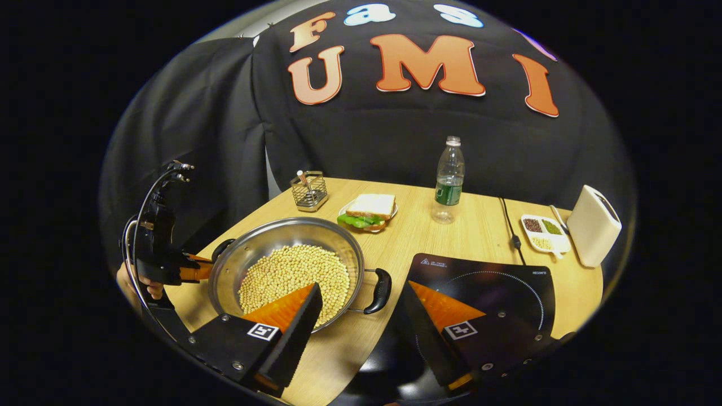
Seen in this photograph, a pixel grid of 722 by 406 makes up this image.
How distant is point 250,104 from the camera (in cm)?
61.3

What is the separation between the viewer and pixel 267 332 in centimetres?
6.6

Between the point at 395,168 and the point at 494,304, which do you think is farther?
the point at 395,168

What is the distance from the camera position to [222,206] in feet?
2.77

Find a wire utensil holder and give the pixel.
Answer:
(309, 192)

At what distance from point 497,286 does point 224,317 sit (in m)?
0.28

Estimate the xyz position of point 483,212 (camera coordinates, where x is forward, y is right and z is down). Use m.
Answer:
(0.359, 0.291, -0.022)

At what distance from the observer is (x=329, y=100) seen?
55.6 centimetres

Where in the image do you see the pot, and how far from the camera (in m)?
[282,230], 0.318 m

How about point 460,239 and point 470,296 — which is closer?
point 470,296

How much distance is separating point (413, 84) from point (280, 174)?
792 mm

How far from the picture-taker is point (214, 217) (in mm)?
805

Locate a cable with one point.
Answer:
[511, 228]

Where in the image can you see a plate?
(394,211)

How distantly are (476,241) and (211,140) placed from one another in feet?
3.72

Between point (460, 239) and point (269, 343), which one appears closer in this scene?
point (269, 343)

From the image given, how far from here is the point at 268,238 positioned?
1.018 feet

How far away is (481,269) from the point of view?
0.675ft

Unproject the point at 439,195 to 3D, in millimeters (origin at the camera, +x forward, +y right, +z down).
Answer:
(322, 155, -54)

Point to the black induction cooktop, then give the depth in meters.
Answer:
(496, 287), 0.175 meters

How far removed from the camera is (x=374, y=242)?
33.7 cm

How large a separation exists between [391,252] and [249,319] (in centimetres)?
26.0

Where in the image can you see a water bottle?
(449,177)
